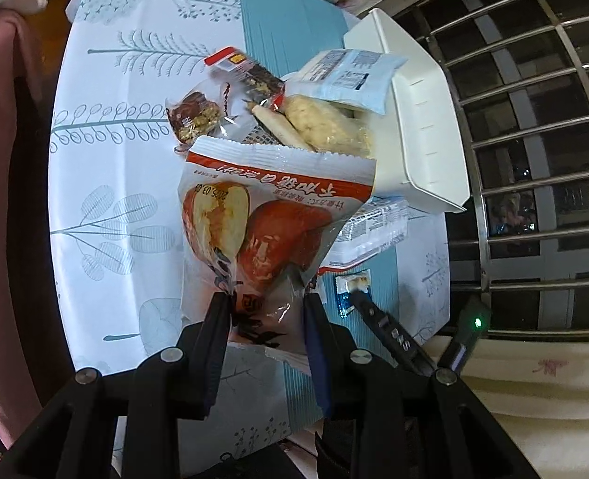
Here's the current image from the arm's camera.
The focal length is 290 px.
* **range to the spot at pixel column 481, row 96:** 545 millimeters
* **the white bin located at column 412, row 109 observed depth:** 537 millimeters
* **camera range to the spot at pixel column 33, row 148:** 465 millimeters
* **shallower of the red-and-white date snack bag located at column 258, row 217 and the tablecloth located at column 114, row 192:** the red-and-white date snack bag
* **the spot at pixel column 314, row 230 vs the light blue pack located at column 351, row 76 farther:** the light blue pack located at column 351, row 76
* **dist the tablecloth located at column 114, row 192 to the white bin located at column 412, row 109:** 577 millimeters
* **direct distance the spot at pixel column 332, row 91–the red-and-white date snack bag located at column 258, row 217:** 246 millimeters
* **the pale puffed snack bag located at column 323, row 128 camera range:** 258 millimeters
